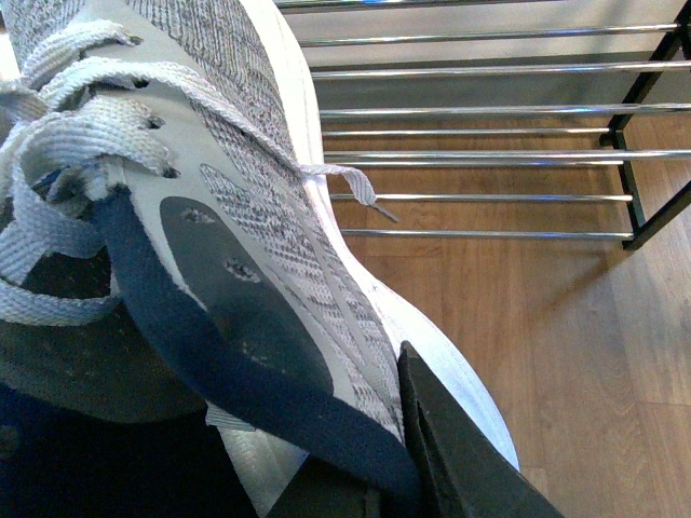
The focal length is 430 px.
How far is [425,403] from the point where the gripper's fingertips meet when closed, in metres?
0.028

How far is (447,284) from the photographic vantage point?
0.650 m

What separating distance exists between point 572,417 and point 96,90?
0.628 meters

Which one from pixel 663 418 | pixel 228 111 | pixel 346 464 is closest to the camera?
pixel 346 464

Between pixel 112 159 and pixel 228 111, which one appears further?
pixel 228 111

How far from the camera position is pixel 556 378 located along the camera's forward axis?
57.4 centimetres

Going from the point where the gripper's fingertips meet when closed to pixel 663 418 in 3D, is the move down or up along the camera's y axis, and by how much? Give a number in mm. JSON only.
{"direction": "down", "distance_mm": 174}

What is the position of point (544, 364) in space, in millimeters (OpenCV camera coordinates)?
(272, 135, 583)

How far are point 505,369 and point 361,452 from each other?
57.8 centimetres

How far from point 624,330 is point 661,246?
0.499 ft

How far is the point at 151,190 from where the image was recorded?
0.224ft

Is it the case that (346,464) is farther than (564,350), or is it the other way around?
(564,350)

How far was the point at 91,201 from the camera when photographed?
2.86 inches

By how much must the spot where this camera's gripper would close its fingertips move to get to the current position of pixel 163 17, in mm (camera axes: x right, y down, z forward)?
(-55, -85, 8)

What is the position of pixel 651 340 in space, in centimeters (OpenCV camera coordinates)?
(41.5, 10.2, 57.7)

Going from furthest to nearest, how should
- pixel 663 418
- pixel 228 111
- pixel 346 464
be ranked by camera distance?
pixel 663 418 > pixel 228 111 > pixel 346 464

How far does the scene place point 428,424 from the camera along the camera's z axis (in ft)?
0.232

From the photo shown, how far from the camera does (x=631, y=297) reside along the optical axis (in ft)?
1.977

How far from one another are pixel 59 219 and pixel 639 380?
0.673 m

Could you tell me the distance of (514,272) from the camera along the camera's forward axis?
645mm

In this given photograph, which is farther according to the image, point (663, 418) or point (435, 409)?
point (663, 418)

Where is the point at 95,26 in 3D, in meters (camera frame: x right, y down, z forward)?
(-0.054, -0.052, 0.093)

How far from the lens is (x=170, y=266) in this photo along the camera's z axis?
0.063 m

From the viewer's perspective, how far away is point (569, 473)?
53.2 centimetres

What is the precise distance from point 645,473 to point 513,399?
0.169 metres

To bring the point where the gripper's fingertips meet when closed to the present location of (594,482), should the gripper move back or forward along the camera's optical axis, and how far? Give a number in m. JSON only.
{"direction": "forward", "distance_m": 0.424}

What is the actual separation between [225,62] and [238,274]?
0.068 m
